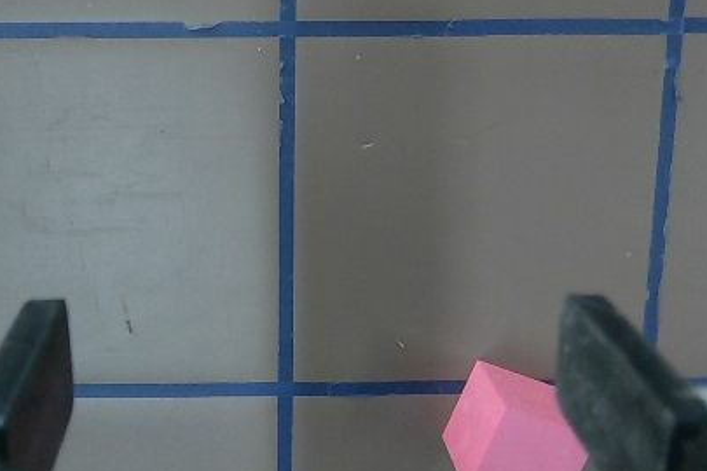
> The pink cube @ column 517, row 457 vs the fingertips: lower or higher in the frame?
Lower.
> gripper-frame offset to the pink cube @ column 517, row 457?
Right: 13.5 cm, then down: 22.2 cm, then forward: 27.8 cm.
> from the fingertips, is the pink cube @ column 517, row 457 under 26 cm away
No.
